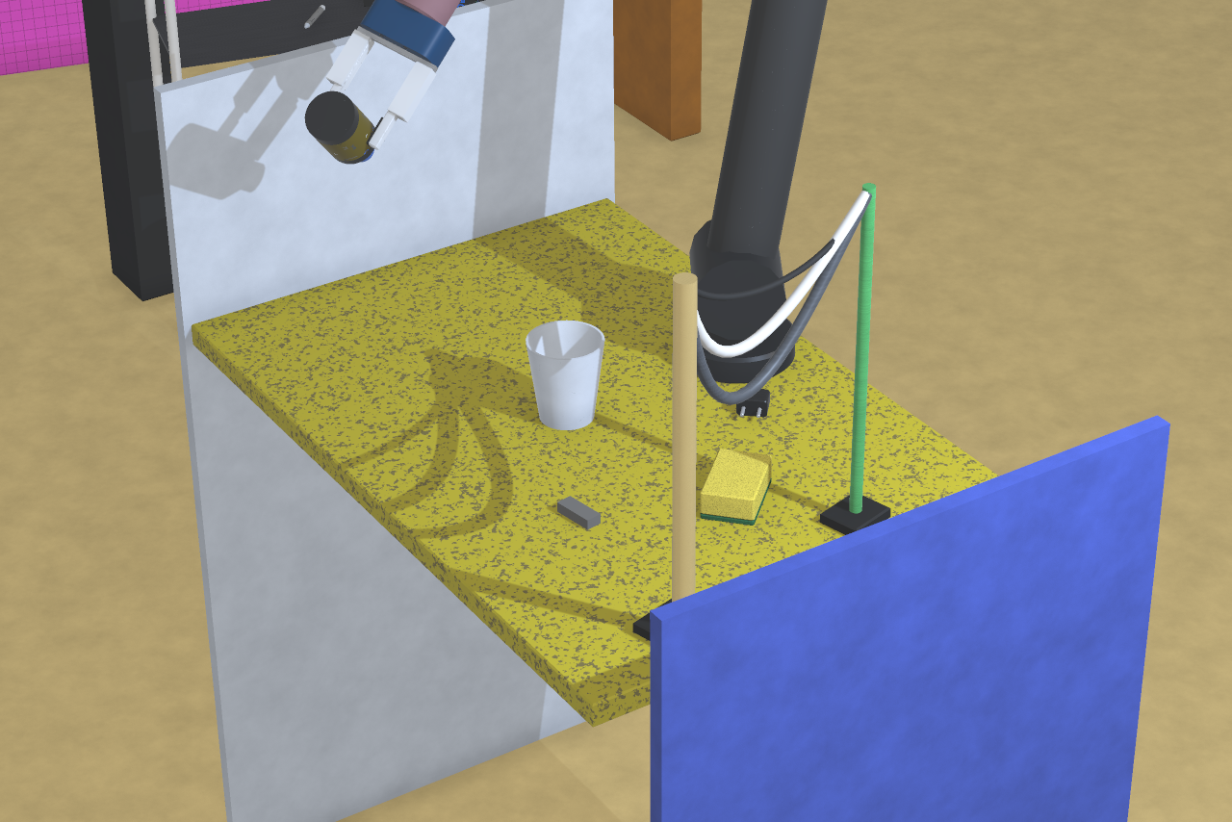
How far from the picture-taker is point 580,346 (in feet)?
11.109

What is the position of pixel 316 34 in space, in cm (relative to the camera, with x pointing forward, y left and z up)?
(489.1, 50.5, 63.4)

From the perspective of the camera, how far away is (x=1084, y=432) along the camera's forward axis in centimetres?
496.4

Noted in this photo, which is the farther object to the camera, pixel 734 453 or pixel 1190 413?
pixel 1190 413

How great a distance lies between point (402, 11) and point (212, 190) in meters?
0.356

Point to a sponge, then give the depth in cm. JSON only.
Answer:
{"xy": [735, 487], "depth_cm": 319.8}

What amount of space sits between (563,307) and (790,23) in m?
0.547

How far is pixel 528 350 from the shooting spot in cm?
333.0

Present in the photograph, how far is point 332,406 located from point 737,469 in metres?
0.510

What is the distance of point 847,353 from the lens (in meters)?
5.196

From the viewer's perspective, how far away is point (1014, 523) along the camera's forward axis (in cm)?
294.0

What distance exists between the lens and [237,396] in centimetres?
367.3

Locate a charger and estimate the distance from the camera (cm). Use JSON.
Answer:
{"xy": [755, 404], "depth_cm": 338.2}

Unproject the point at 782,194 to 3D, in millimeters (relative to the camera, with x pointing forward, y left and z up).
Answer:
(3370, -194, 251)

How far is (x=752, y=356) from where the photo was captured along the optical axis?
3.440 metres

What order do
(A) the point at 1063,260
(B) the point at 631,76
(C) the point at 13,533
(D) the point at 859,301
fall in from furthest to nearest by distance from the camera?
(B) the point at 631,76 → (A) the point at 1063,260 → (C) the point at 13,533 → (D) the point at 859,301

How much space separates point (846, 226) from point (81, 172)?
3.155m

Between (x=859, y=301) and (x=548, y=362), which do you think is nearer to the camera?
(x=859, y=301)

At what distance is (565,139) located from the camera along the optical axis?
3782 millimetres
